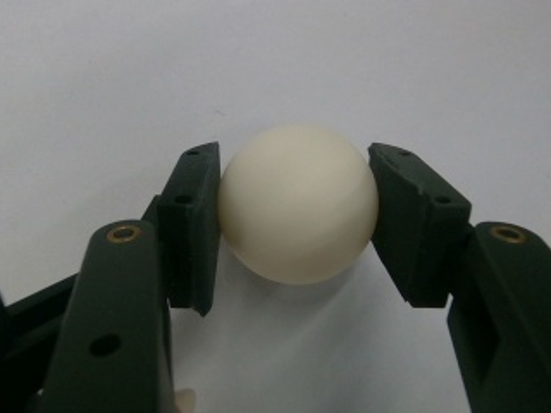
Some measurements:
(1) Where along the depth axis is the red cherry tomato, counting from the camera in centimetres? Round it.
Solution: not in frame
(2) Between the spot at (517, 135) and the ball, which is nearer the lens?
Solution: the ball
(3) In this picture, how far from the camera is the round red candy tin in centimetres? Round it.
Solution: not in this picture
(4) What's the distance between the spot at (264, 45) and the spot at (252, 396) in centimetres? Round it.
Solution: 12 cm
